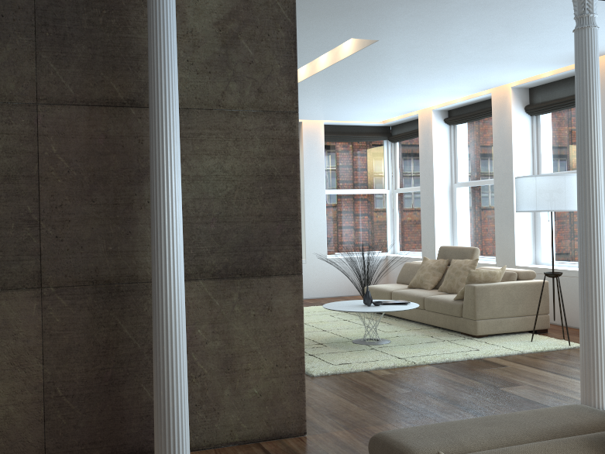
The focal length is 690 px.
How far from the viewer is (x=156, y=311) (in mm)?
3654

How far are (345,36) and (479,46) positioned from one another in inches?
57.9

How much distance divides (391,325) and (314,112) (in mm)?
3803

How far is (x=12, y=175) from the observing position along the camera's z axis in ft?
11.9

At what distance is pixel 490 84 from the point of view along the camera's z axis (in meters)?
8.83

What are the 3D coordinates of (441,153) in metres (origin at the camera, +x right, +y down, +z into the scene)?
(2.16, -1.16, 10.83)

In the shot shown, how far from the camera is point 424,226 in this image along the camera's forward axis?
11074 mm

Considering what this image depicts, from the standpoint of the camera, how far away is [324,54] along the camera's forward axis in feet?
24.8

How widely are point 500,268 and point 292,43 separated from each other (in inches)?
177

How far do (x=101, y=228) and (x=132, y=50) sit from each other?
1.03 metres

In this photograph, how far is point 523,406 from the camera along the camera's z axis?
4884 millimetres

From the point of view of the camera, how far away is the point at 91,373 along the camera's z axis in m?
3.79

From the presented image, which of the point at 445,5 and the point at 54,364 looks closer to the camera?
the point at 54,364

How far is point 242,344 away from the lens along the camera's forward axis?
4.12 m

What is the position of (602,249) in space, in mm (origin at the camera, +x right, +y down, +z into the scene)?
(2033, 154, 4770)

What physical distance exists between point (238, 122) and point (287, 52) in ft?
1.78

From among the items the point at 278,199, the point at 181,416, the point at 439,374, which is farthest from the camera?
the point at 439,374

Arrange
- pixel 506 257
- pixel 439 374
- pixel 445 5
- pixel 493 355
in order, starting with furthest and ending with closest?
1. pixel 506 257
2. pixel 493 355
3. pixel 439 374
4. pixel 445 5

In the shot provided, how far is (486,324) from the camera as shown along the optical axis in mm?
7527

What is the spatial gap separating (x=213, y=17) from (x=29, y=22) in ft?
3.42

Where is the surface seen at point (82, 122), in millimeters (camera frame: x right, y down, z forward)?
(-1224, -580, 3764)

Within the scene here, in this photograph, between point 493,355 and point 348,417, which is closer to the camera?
point 348,417
